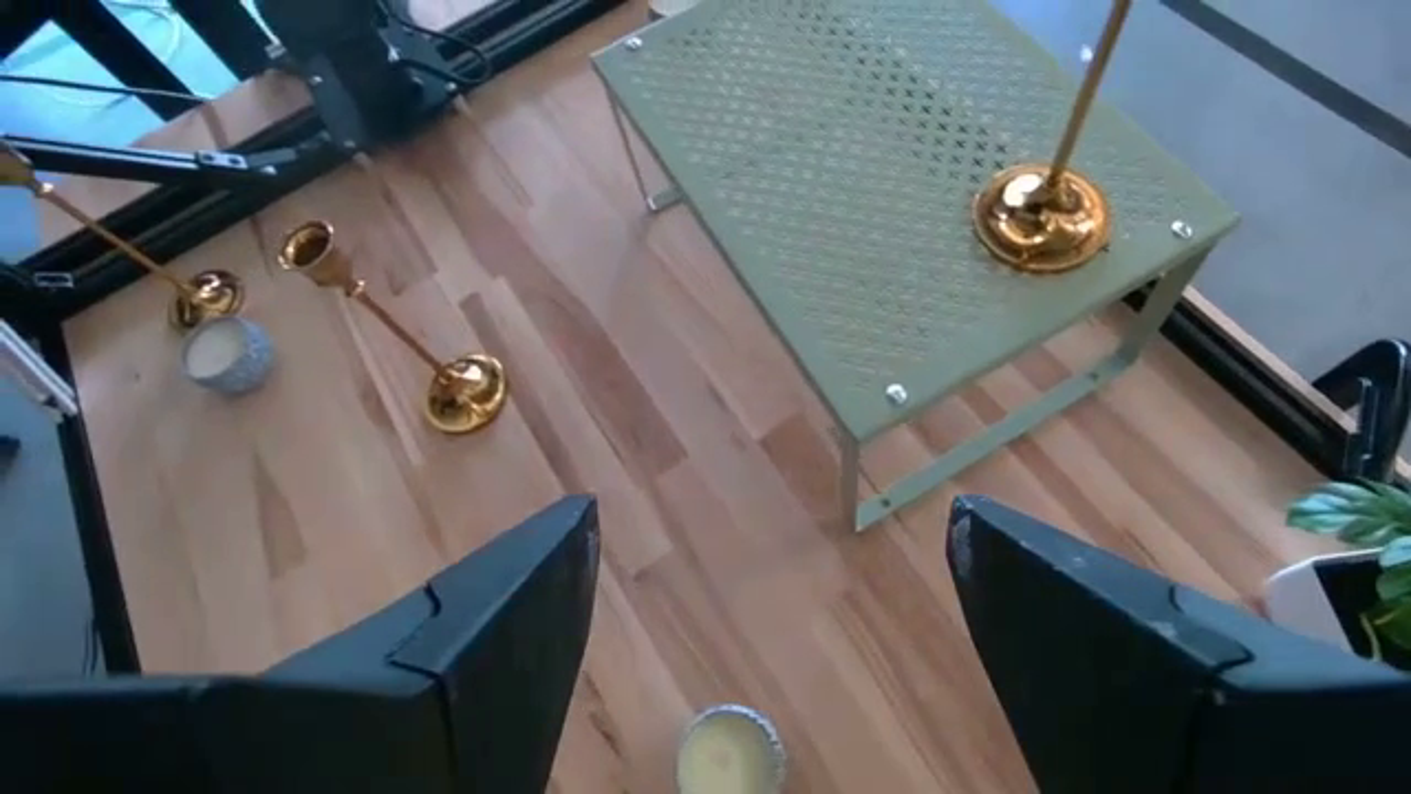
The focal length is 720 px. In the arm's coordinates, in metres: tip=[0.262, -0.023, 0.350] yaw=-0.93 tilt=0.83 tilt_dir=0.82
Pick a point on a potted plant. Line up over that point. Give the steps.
Potted plant: at (1339, 596)
Going straight down, the gripper lands at: (854, 688)
Error right in the picture ≈ 0.242 m
Error up in the picture ≈ 0.035 m
Picture right, in the arm's axes = (cos(yaw), sin(yaw)) = (cos(-0.93), sin(-0.93)) = (0.598, -0.802)
Picture up, in the arm's axes = (-sin(yaw), cos(yaw)) = (0.802, 0.598)
Move = error right × picture right + error up × picture up = 0.242 × (0.598, -0.802) + 0.035 × (0.802, 0.598) = (0.173, -0.173) m
New position = tip + move = (0.262, -0.023) + (0.173, -0.173) = (0.435, -0.196) m
Distance to move = √(0.173² + (-0.173)²) = 0.245 m
Lined up to begin with (within 0.02 m)? 0.245 ≥ 0.02, so no
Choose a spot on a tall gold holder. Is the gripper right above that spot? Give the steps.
Tall gold holder: at (1041, 212)
Going straight down, the gripper lands at: (854, 688)
Error right in the picture ≈ 0.113 m
Error up in the picture ≈ 0.209 m
Picture right, in the arm's axes = (cos(yaw), sin(yaw)) = (cos(-0.93), sin(-0.93)) = (0.598, -0.802)
Picture up, in the arm's axes = (-sin(yaw), cos(yaw)) = (0.802, 0.598)
Move = error right × picture right + error up × picture up = 0.113 × (0.598, -0.802) + 0.209 × (0.802, 0.598) = (0.235, 0.034) m
New position = tip + move = (0.262, -0.023) + (0.235, 0.034) = (0.497, 0.011) m
Distance to move = √(0.235² + 0.034²) = 0.237 m
Lined up (within 0.02 m)? 0.237 ≥ 0.02, so no
